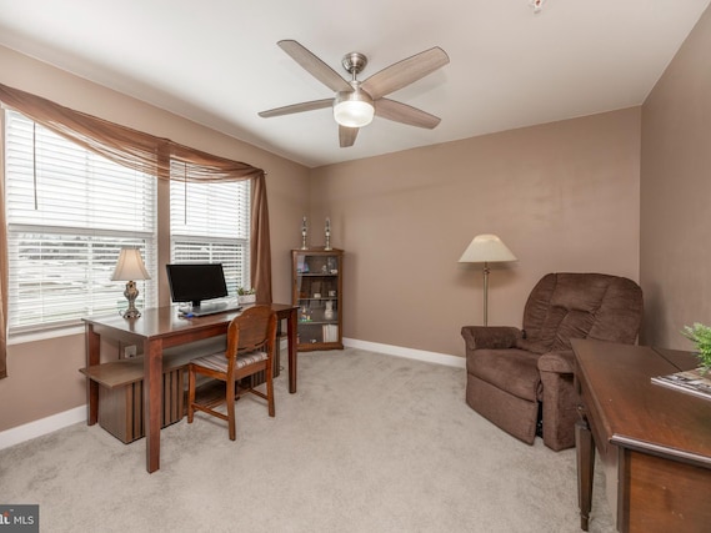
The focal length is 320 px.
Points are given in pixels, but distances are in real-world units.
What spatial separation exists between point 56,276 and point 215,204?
1449 mm

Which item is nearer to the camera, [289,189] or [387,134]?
[387,134]

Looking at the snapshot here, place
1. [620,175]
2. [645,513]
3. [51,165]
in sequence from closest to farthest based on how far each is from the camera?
1. [645,513]
2. [51,165]
3. [620,175]

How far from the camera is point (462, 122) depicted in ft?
10.0

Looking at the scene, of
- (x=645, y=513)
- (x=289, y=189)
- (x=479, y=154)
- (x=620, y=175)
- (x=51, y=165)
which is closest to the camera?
(x=645, y=513)

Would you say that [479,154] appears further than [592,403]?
Yes

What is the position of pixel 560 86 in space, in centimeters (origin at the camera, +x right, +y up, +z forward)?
(155, 136, 241)

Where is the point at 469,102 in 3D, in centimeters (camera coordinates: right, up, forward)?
(95, 137, 266)

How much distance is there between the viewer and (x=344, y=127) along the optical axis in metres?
2.19

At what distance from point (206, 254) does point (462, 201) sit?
9.09ft

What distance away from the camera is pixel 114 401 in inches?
80.8

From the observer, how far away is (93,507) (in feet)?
4.87

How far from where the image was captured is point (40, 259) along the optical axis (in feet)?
6.85

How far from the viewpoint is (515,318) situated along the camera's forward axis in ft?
10.5

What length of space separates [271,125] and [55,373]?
2.63 meters

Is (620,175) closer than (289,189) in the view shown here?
Yes

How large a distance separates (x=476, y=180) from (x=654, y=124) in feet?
4.53

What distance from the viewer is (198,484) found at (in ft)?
5.41

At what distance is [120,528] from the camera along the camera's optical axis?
1.37 m

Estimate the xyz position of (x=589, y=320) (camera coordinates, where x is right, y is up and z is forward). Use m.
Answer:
(1.75, -0.40, 2.39)

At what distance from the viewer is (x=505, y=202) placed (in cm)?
325

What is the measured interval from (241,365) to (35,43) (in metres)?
2.37

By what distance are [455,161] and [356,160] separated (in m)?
1.30
